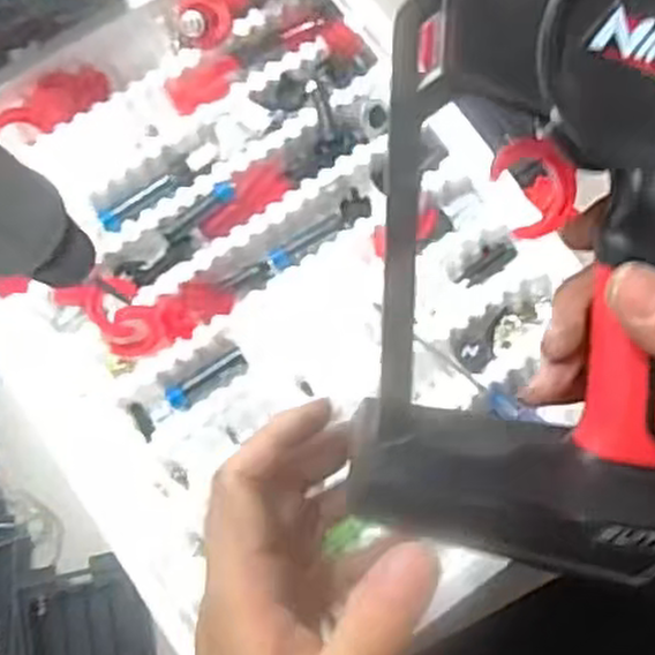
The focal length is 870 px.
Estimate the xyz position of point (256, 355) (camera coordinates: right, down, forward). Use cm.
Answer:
(-3.4, 1.4, 44.5)

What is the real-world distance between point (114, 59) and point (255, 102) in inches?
3.37

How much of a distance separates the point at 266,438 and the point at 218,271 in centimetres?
18.0

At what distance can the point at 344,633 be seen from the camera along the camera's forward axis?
23.3 centimetres

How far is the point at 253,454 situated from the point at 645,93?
16.2 centimetres

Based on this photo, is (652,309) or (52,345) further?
(52,345)

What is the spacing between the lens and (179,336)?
450 mm

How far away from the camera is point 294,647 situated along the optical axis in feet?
0.837

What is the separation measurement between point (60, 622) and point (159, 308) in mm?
156

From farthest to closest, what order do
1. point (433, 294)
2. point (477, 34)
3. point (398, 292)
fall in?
point (433, 294) → point (398, 292) → point (477, 34)

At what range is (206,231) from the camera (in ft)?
1.515

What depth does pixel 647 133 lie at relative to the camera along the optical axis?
0.215m

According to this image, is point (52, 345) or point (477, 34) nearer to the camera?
point (477, 34)

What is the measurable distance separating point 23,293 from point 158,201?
0.262 ft

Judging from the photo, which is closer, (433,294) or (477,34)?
(477,34)

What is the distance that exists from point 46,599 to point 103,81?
0.265m

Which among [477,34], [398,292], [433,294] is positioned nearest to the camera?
[477,34]

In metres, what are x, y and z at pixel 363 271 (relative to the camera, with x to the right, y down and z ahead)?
(0.020, -0.029, 0.451)

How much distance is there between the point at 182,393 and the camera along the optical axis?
449mm

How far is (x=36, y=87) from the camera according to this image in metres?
0.475

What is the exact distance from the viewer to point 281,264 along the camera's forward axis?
45.8 cm

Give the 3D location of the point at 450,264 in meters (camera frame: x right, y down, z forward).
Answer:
(0.064, -0.032, 0.445)

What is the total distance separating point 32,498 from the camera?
460 millimetres
